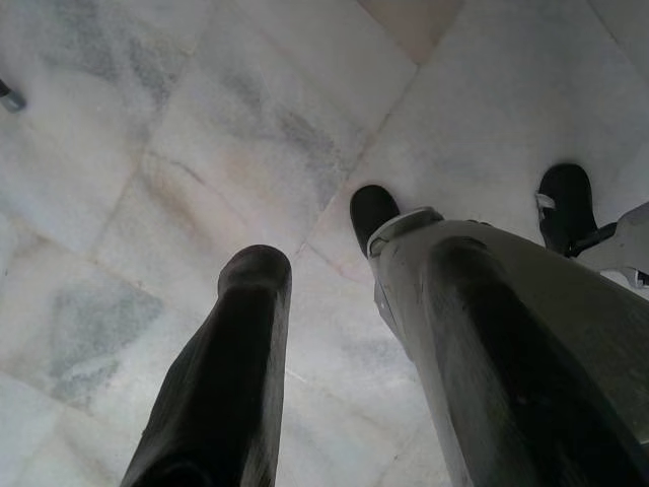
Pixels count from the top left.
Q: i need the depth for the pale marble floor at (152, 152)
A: 58.1 cm.
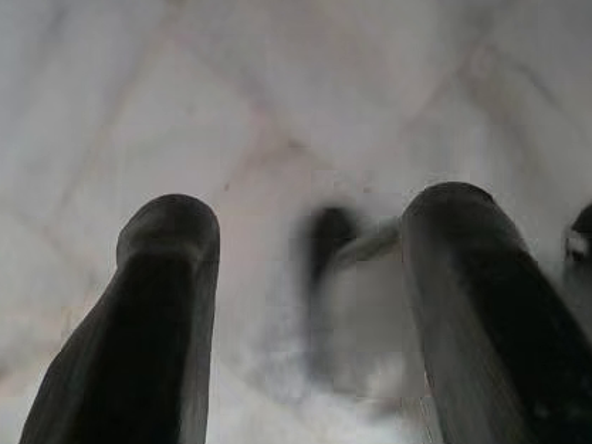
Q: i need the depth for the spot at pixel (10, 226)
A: 59.8 cm.
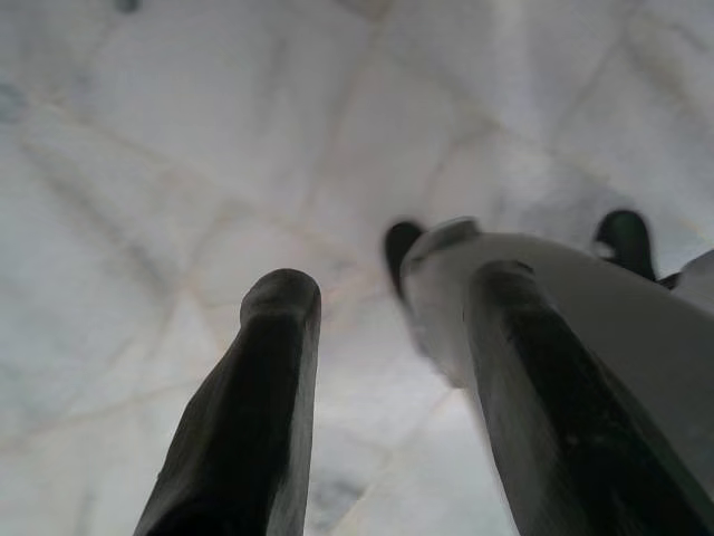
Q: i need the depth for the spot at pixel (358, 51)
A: 56.4 cm.
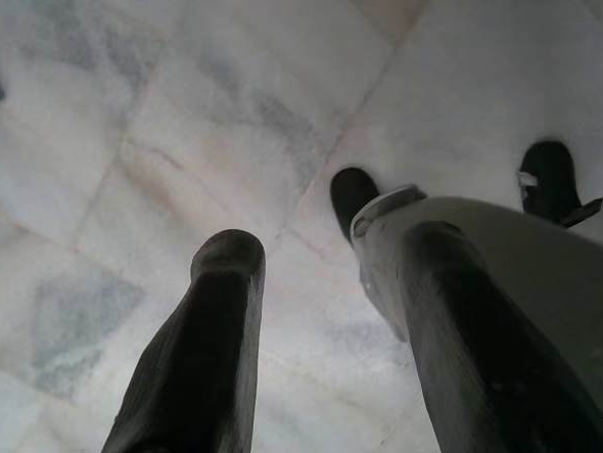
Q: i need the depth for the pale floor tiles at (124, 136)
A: 58.5 cm.
